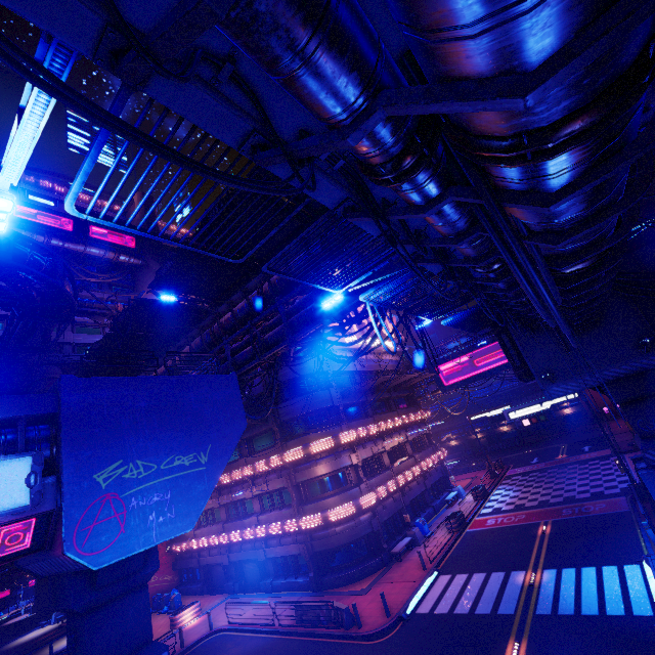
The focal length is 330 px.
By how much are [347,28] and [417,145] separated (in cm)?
143

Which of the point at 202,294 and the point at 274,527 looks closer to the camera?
the point at 202,294

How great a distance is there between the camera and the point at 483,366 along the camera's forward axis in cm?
4006

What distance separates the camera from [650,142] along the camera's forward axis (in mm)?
3277

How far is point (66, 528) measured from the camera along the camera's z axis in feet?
31.9

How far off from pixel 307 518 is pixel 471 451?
47.2 meters

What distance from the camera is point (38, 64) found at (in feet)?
5.53

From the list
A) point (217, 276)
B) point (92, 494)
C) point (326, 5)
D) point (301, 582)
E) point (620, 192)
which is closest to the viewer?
point (326, 5)

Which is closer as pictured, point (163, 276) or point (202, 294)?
point (163, 276)

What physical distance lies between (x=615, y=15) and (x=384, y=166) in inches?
85.0

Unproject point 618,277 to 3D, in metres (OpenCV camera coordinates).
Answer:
(13.16, -2.24, 14.80)

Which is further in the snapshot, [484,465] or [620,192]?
[484,465]

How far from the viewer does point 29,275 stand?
17844mm

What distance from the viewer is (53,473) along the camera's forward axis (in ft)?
35.5

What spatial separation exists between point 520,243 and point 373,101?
276 centimetres

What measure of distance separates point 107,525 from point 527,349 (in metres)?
22.1

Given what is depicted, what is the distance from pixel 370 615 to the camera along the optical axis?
17.4 m

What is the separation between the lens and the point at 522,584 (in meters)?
16.0

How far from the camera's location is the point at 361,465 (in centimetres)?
2588

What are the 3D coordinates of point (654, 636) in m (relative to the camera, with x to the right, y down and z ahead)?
(10.77, 10.17, 10.79)

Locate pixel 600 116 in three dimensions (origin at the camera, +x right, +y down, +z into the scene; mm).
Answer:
(2245, -1739, 2695)

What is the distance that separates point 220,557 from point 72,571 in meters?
22.5

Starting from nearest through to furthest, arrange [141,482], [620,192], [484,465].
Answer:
[620,192] → [141,482] → [484,465]
